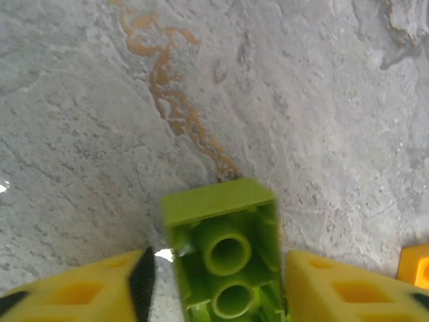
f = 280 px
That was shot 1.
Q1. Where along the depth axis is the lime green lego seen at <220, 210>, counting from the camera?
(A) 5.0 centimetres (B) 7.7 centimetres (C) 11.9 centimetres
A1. (B)

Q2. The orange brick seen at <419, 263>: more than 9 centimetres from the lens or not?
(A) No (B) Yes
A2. (B)

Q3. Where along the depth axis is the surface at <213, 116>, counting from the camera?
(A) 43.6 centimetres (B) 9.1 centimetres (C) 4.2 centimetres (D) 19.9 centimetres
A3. (B)

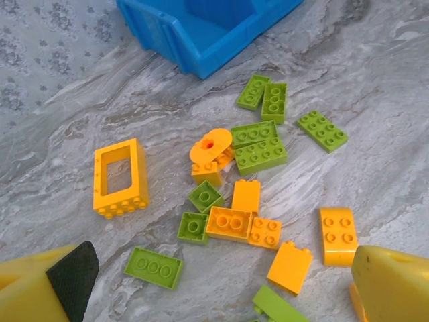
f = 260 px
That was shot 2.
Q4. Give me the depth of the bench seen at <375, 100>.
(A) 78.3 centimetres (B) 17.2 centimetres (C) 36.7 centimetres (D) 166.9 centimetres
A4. (C)

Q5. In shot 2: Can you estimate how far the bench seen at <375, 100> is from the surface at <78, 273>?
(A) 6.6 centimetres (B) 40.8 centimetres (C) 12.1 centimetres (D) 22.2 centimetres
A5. (B)

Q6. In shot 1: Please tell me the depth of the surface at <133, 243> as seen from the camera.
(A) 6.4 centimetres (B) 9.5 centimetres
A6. (B)

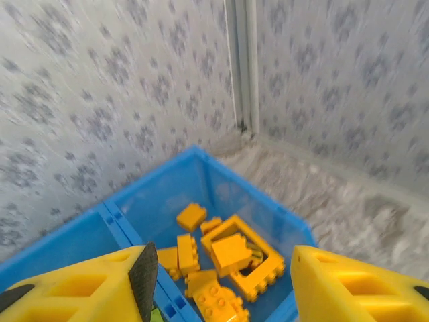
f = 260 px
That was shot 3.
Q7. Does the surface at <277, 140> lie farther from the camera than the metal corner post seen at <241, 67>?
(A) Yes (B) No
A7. (A)

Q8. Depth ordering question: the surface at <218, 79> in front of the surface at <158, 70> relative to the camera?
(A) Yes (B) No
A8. (B)

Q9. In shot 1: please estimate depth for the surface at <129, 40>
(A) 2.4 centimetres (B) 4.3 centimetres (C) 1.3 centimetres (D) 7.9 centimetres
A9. (D)

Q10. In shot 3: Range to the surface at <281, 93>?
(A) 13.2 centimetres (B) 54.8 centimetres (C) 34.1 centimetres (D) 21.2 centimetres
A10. (B)

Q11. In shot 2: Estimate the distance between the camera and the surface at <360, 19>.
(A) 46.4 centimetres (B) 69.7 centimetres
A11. (A)

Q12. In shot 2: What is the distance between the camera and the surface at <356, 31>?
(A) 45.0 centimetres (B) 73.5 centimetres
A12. (A)

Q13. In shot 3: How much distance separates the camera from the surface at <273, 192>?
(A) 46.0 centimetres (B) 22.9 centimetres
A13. (A)

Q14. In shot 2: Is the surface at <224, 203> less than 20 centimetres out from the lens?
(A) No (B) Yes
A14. (A)

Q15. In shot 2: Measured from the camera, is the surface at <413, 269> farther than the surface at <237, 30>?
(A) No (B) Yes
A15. (A)

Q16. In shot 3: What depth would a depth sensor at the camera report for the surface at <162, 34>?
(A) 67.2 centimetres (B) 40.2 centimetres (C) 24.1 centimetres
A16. (B)

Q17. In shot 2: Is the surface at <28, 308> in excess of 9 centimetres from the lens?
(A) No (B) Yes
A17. (A)

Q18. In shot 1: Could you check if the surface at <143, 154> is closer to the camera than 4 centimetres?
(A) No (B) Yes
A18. (A)

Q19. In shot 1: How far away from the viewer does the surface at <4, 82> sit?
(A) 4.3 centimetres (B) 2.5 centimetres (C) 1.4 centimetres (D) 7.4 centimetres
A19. (D)

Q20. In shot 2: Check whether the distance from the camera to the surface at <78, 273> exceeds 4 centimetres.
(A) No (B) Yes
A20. (B)

